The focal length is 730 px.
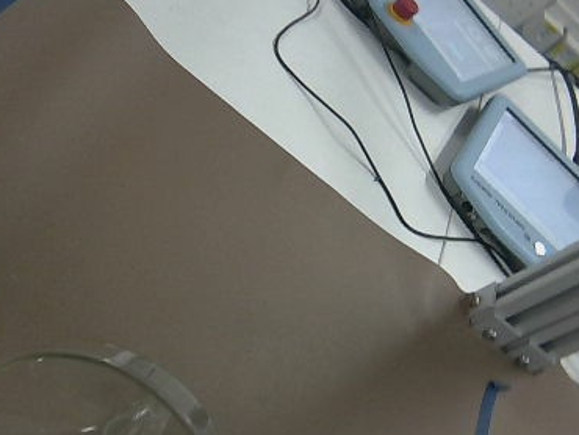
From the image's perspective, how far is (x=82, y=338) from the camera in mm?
337

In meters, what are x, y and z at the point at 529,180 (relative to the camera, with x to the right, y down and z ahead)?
(0.268, -0.041, 0.842)

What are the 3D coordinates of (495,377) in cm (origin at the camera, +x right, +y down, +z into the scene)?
(14.0, 11.0, 50.8)

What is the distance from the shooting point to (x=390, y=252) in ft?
1.680

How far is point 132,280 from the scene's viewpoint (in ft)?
1.218

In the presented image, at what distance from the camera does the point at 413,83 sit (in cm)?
85.2

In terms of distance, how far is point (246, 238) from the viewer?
0.433 metres

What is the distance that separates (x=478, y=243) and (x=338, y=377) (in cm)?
39.2

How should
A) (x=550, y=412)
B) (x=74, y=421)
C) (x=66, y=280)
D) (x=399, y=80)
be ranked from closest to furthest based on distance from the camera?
(x=74, y=421) < (x=66, y=280) < (x=550, y=412) < (x=399, y=80)

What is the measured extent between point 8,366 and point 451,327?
309 mm

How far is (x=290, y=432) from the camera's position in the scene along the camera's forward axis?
0.381 metres

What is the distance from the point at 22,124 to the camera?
0.380m

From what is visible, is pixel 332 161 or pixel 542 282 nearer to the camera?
pixel 542 282

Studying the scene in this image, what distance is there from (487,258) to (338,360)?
38.2cm

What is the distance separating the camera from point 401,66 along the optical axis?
856 millimetres

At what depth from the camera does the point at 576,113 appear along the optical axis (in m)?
1.036

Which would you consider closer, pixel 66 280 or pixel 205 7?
pixel 66 280

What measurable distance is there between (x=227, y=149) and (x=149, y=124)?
2.17 inches

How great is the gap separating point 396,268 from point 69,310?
24.4cm

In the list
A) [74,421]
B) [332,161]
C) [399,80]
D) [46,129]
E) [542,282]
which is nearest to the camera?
[74,421]

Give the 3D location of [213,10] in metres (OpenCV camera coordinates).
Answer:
(-0.074, -0.202, 0.713)

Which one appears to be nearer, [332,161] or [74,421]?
[74,421]

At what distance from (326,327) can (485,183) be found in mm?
409
